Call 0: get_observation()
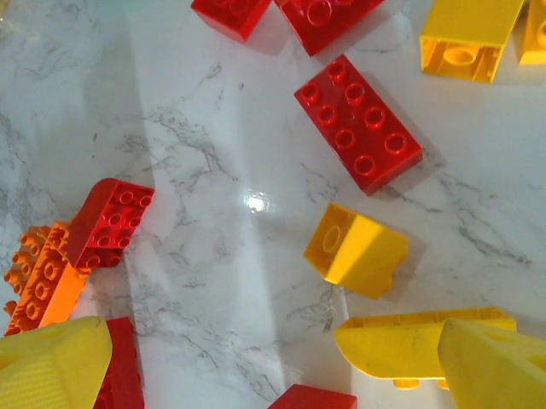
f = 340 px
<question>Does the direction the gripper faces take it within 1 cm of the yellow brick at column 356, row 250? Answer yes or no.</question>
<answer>No</answer>
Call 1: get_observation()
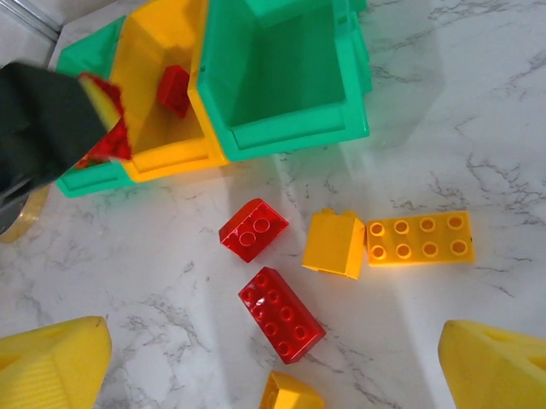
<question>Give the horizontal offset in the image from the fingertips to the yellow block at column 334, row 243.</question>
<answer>Right 3.9 cm</answer>
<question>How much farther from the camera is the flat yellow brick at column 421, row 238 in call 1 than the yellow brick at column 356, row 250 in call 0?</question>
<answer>7.5 cm</answer>
